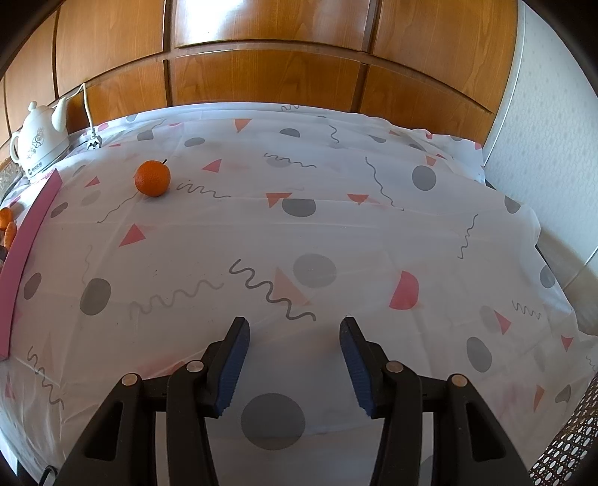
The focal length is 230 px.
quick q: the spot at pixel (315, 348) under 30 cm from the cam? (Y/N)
Y

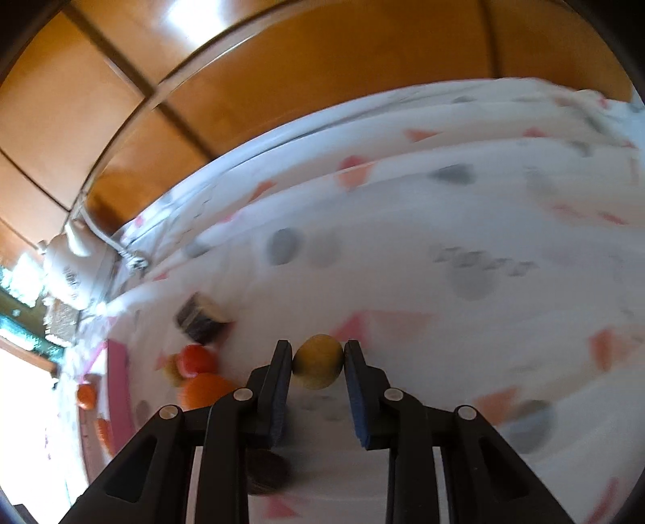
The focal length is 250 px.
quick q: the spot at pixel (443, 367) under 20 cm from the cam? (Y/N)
Y

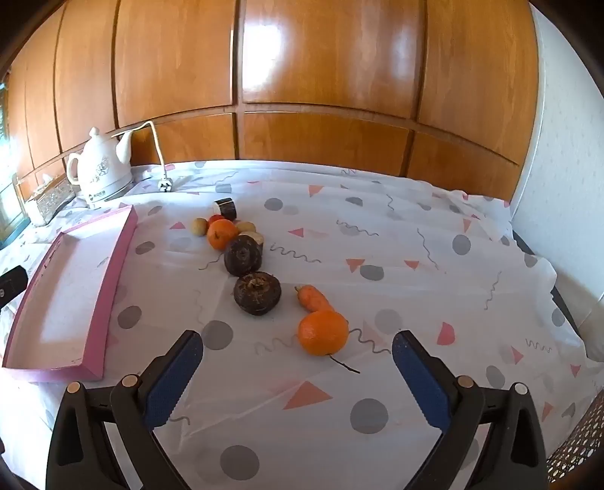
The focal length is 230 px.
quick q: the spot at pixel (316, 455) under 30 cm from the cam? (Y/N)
Y

